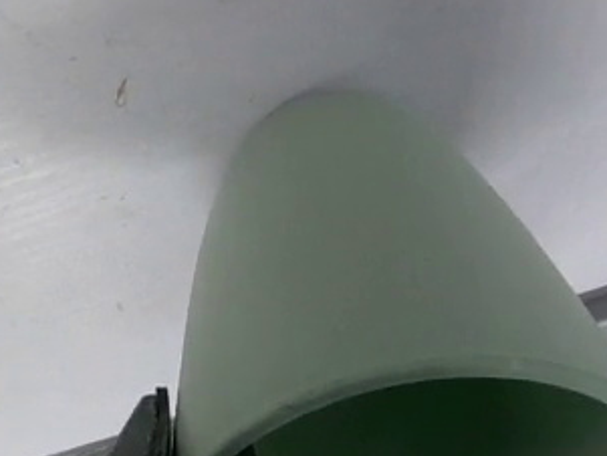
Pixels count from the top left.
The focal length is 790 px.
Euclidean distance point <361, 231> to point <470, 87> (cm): 9.0
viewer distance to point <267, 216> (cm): 14.1
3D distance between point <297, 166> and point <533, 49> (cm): 7.9
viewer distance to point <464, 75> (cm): 19.9
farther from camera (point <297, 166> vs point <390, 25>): point <390, 25>
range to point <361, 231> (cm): 12.5
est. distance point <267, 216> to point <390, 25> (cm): 6.8
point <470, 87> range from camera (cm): 20.2
